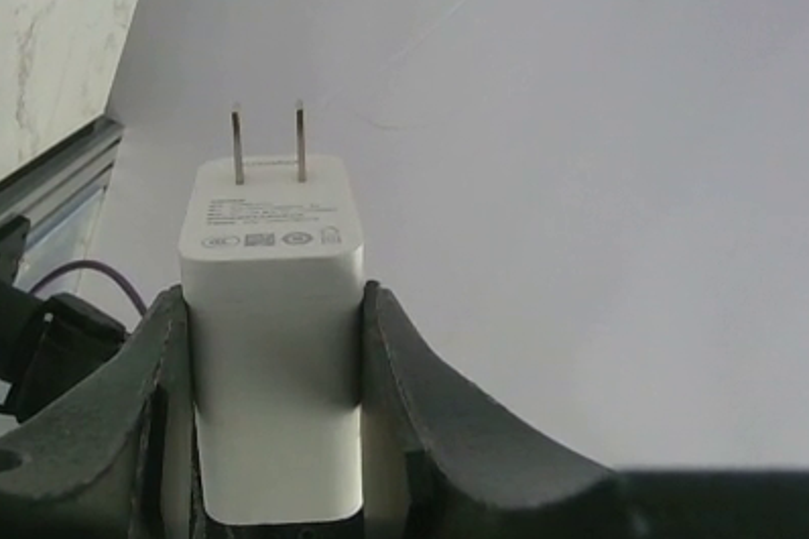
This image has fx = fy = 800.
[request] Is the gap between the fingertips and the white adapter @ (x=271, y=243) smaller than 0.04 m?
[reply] yes
